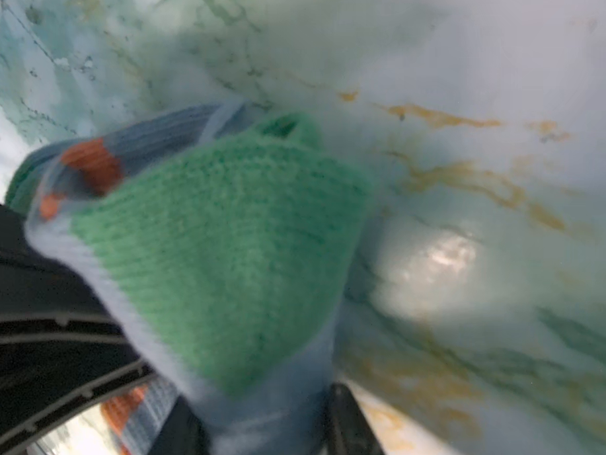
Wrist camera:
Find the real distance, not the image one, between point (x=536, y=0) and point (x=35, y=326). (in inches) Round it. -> Around 4 inches.
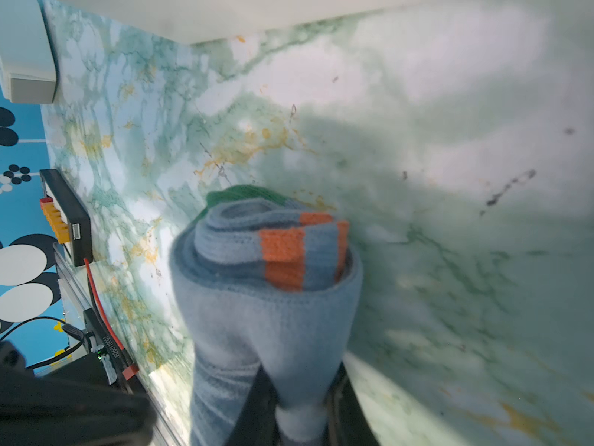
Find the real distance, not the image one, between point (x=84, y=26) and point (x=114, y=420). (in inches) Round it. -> Around 11 inches.
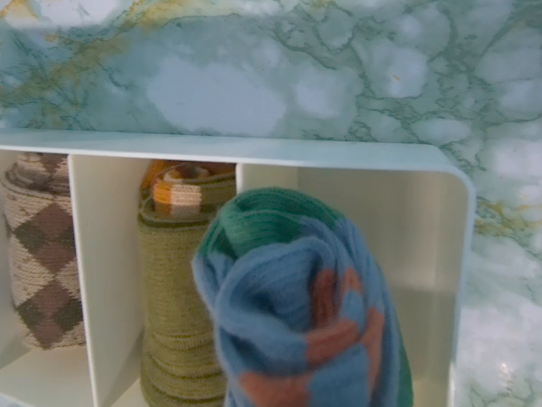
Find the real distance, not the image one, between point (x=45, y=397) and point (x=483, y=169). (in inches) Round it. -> Around 9 inches.
